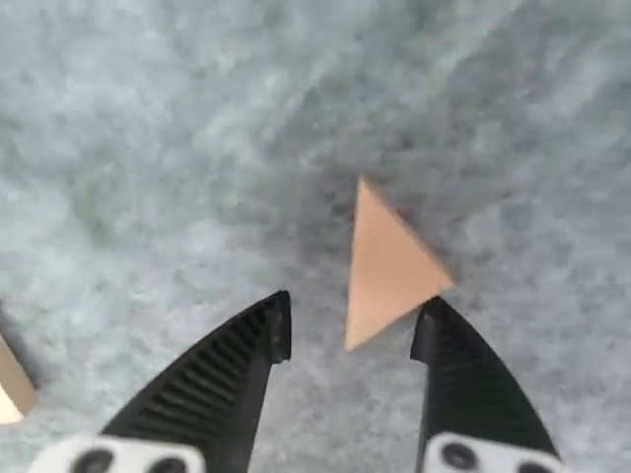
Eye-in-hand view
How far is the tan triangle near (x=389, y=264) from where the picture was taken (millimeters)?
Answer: approx. 115 millimeters
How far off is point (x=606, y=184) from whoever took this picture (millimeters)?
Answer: approx. 107 millimeters
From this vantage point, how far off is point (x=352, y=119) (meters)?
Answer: approx. 0.102 meters
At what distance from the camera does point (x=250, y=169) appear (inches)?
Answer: approx. 4.3 inches
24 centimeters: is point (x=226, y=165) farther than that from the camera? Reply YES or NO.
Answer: NO
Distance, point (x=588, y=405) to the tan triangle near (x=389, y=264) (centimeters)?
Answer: approx. 8.4 centimeters
